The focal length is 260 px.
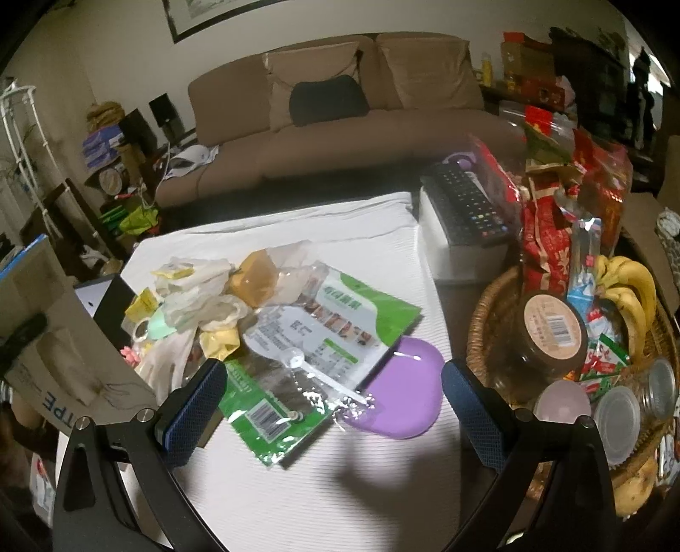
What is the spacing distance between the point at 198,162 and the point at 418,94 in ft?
4.032

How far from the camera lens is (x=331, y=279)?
425 millimetres

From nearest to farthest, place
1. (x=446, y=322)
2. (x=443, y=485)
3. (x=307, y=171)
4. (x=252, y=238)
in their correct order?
(x=443, y=485)
(x=446, y=322)
(x=252, y=238)
(x=307, y=171)

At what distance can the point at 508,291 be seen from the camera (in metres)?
0.302

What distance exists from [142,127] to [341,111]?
147.4 centimetres

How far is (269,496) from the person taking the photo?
0.232 meters

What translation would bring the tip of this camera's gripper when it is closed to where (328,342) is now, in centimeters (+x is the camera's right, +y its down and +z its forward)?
(-0.7, 4.3, 21.1)

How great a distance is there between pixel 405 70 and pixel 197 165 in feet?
4.022

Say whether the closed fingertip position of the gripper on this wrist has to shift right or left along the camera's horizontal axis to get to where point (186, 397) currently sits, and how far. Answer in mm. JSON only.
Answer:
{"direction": "left", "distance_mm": 54}

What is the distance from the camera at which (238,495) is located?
23.4cm

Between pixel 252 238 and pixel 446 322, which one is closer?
pixel 446 322

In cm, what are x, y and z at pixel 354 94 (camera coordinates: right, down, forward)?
(11.4, -98.7, 111.6)

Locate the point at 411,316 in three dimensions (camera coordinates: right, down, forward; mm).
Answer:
(106, 47, 343)

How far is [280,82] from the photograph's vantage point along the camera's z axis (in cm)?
111.2

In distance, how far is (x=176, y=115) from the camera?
1.337 metres

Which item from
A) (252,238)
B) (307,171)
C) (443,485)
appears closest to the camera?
(443,485)

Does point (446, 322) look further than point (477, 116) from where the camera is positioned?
No

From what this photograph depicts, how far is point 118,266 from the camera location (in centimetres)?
112.4

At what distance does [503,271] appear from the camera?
0.349 m

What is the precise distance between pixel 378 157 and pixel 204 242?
0.734 metres

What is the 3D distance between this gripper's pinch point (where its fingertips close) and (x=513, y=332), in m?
0.208

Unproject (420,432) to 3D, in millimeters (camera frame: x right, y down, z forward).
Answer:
(101, 174, 254)

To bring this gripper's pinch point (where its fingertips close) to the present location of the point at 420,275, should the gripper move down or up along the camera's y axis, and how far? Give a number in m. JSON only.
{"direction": "up", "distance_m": 0.047}

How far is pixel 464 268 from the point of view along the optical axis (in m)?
0.351

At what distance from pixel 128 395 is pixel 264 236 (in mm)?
427

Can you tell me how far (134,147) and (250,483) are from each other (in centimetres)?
217.1

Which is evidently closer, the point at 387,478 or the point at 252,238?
the point at 387,478
